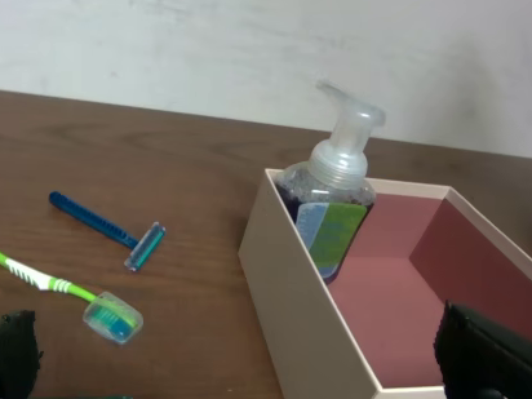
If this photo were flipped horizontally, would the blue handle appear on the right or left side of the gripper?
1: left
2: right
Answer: 2
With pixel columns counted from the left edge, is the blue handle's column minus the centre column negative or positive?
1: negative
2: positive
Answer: 1
